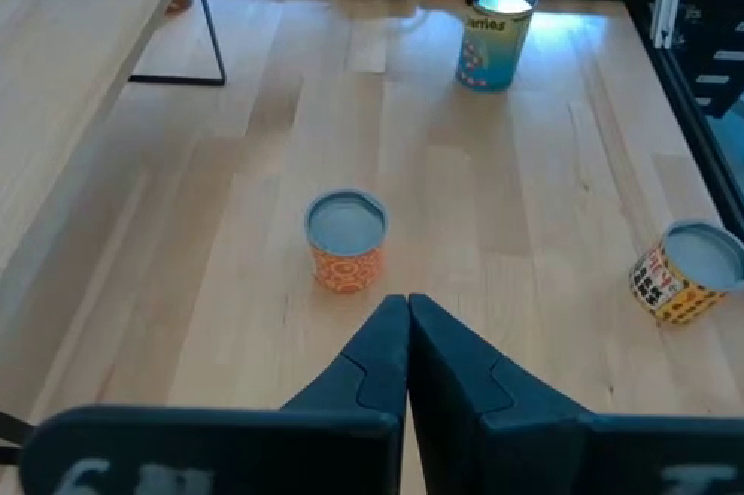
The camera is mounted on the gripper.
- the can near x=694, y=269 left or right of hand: right
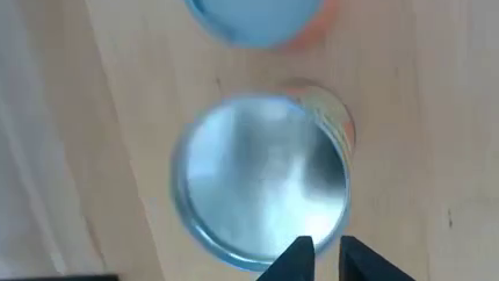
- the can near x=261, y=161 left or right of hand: left
